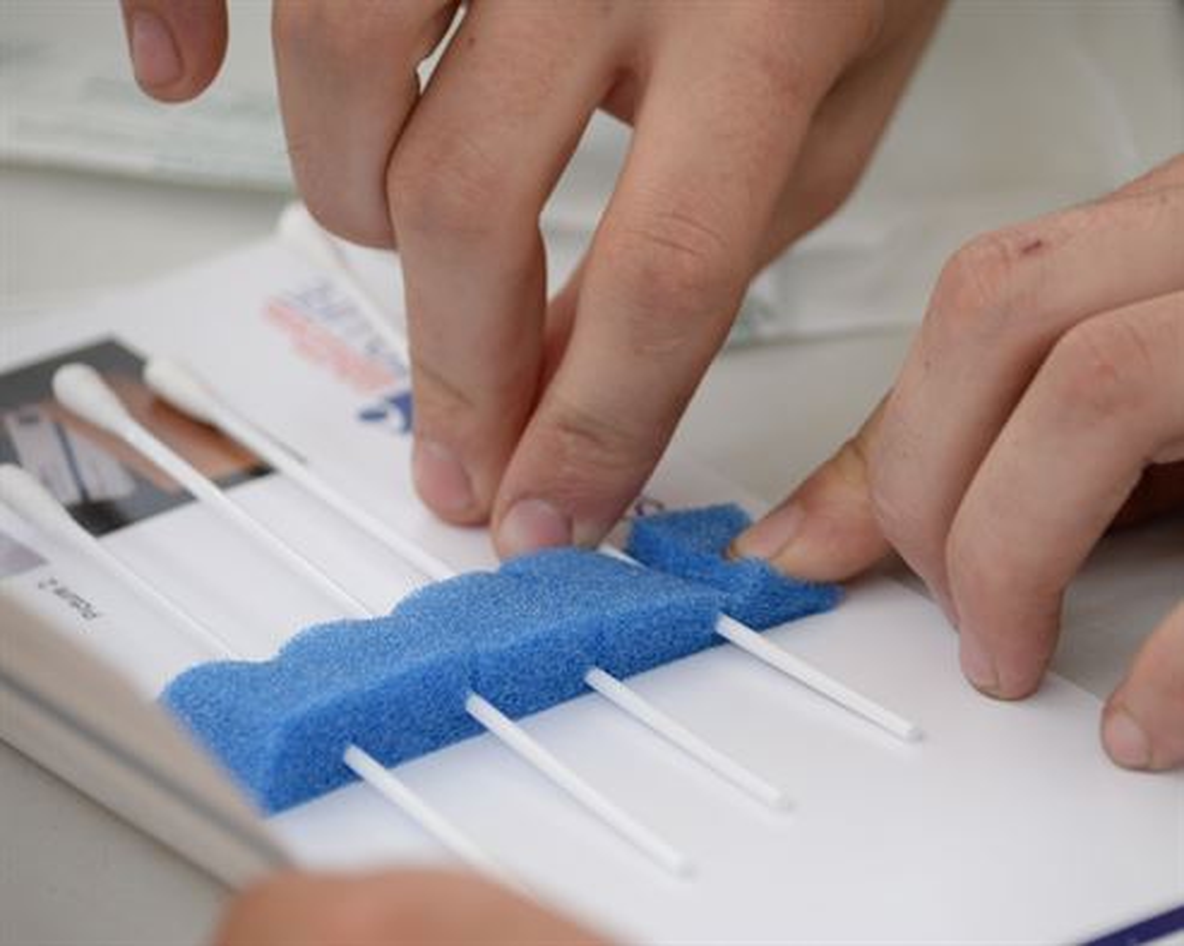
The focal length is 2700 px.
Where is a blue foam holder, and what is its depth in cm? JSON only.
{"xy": [469, 651], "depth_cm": 31.5}
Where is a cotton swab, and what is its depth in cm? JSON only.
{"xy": [423, 560], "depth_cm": 34.9}
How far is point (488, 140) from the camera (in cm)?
34.0
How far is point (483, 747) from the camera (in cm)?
31.6
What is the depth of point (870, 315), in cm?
43.4
